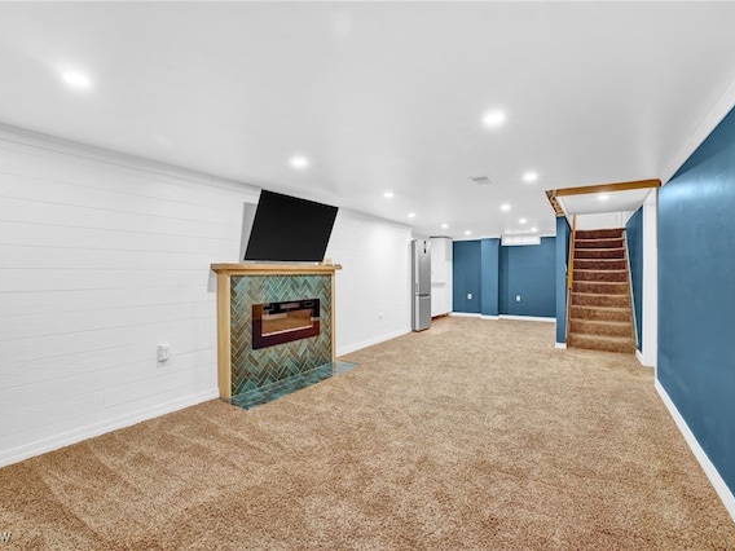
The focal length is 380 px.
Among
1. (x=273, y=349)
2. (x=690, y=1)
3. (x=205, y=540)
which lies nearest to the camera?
(x=690, y=1)

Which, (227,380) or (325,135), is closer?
(325,135)

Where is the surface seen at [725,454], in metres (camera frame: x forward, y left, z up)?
(2.19, -2.01, -1.01)

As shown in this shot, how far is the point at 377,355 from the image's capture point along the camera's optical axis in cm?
579

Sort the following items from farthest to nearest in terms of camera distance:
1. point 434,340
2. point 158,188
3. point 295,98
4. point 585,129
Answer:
point 434,340
point 158,188
point 585,129
point 295,98

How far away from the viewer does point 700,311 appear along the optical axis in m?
2.64

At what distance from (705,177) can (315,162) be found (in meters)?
2.82

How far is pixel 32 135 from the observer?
257 centimetres

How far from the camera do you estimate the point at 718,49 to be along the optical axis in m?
1.72

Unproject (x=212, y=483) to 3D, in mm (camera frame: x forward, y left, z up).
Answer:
(2269, 953, -1276)

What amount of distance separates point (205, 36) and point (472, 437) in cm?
305

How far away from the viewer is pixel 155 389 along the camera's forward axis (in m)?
3.32

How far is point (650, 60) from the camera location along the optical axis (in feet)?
5.89

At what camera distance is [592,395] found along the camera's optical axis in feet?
13.1

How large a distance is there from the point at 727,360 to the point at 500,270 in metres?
8.29

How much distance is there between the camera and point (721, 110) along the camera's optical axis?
2.22m

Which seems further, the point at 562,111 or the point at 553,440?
the point at 553,440

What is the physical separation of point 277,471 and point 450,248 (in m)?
9.10

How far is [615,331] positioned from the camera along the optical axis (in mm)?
6257

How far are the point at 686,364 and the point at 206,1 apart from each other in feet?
12.8

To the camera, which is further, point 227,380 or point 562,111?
point 227,380

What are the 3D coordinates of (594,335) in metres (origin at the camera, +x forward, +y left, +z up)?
(6.36, -3.75, -1.00)

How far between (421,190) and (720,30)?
305cm
